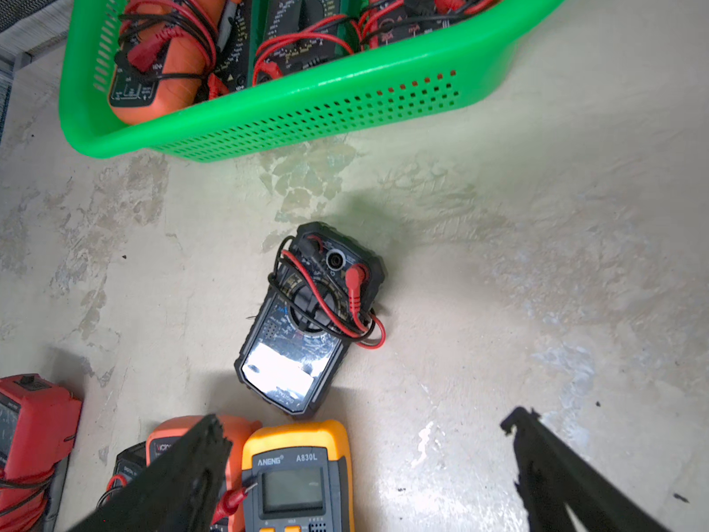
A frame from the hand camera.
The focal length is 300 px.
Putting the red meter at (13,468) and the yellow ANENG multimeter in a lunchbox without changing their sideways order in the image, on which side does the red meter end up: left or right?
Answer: left
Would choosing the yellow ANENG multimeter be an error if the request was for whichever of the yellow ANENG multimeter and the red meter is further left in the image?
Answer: yes
